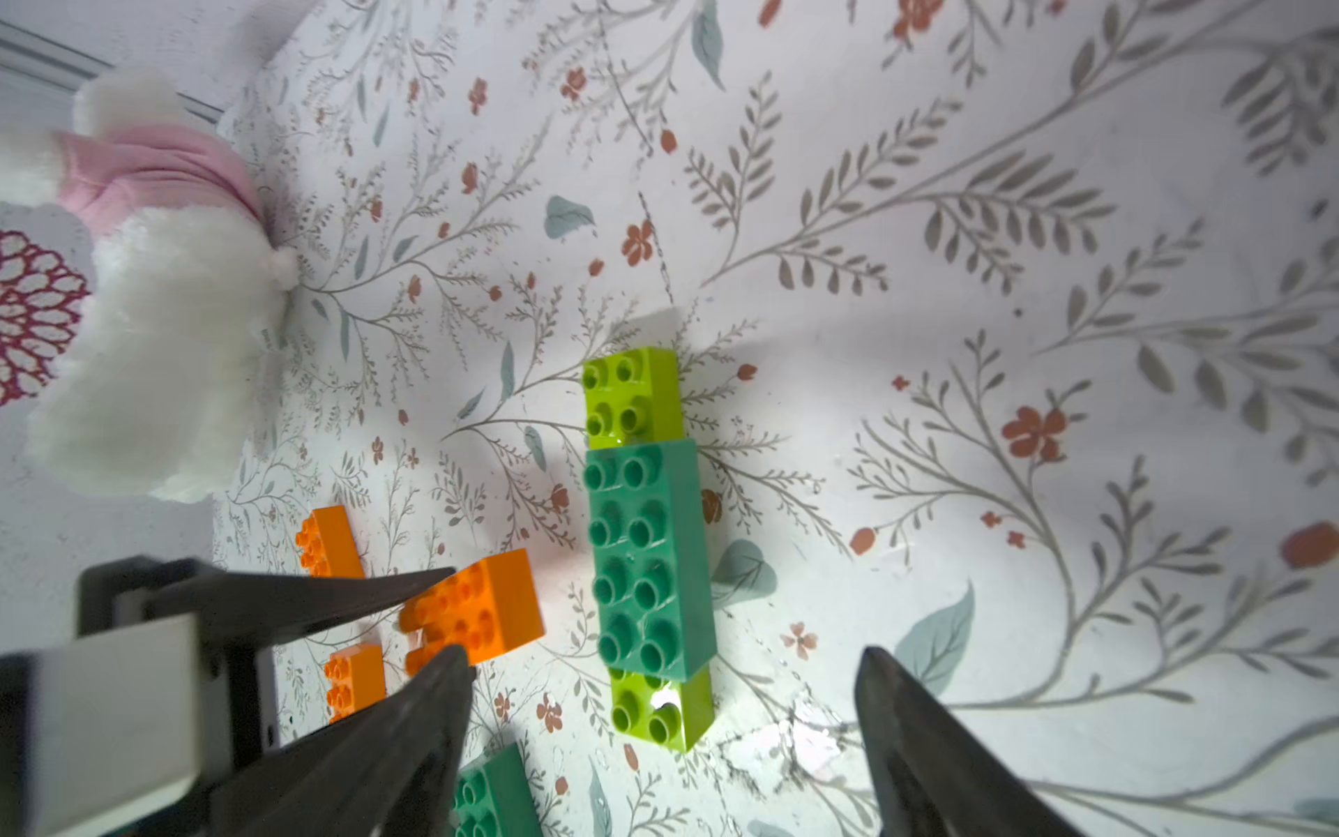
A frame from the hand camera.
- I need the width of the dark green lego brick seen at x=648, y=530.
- 3.5 centimeters
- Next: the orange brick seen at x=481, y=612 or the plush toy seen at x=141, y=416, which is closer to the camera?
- The orange brick
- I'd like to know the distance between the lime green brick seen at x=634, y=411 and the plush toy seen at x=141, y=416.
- 34.8 centimeters
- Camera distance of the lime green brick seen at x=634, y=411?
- 16.0 centimeters
